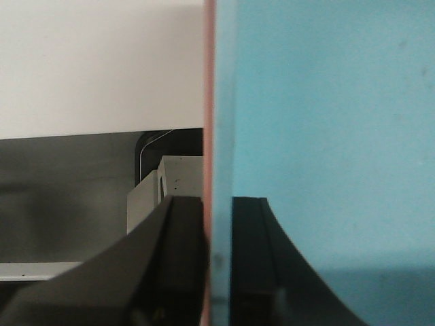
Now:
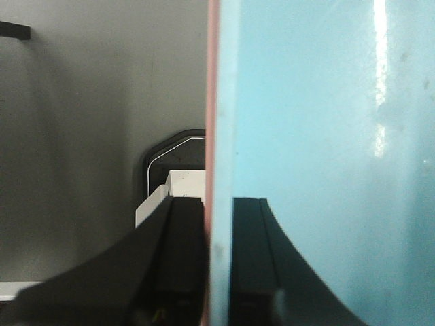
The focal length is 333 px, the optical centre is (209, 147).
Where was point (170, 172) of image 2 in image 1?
[163, 157]
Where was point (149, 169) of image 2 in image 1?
[141, 153]
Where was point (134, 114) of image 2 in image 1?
hidden
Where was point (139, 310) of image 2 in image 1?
on the gripper
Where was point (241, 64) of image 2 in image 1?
[236, 39]
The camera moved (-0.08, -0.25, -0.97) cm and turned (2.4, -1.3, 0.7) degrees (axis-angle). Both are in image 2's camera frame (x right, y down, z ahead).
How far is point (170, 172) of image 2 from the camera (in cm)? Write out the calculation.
Match in image 1: (163, 157)
Lens distortion: small
Without the rotation = (163, 157) rotated by (-2.4, 1.3, -0.7) degrees = (171, 171)
Disparity in x = 171 - 170 = 1 px, too small to triangulate
Depth by eye ≈ 111.6 cm
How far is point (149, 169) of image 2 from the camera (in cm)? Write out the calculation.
Match in image 1: (141, 153)
Lens distortion: small
Without the rotation = (141, 153) rotated by (-2.4, 1.3, -0.7) degrees = (149, 168)
Disparity in y = 168 - 169 = -1 px, too small to triangulate
Depth by eye ≈ 116.9 cm
